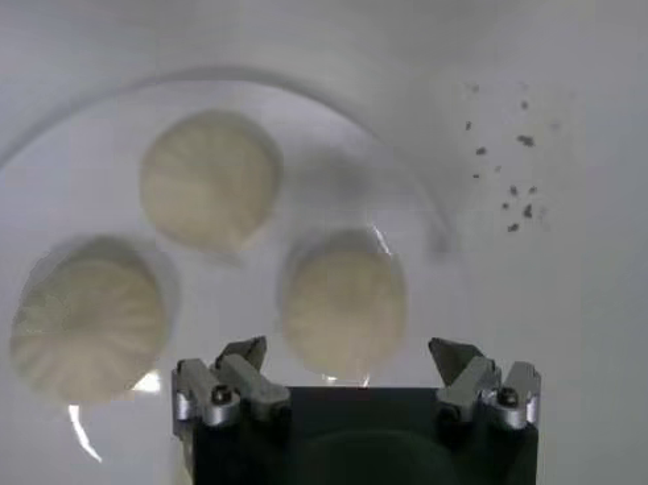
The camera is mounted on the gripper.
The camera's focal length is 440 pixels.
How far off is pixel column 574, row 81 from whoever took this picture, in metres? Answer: ~0.359 metres
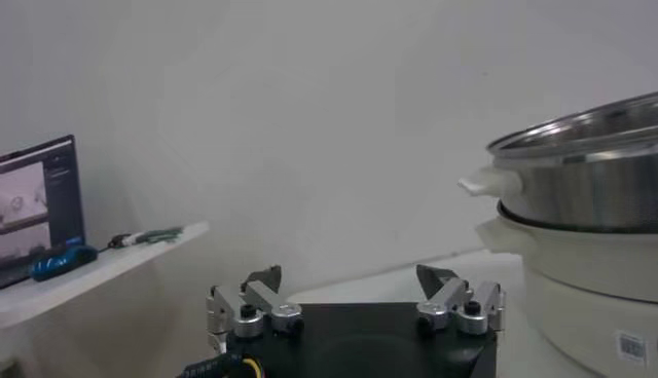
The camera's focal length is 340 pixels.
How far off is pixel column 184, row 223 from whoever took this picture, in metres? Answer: ~0.782 metres
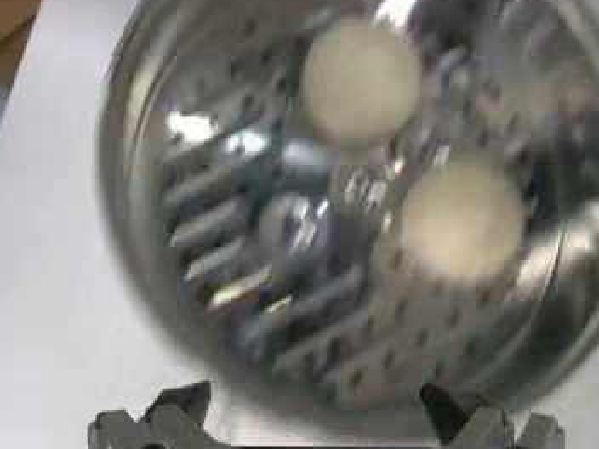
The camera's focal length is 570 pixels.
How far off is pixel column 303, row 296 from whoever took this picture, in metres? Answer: ~0.347 metres
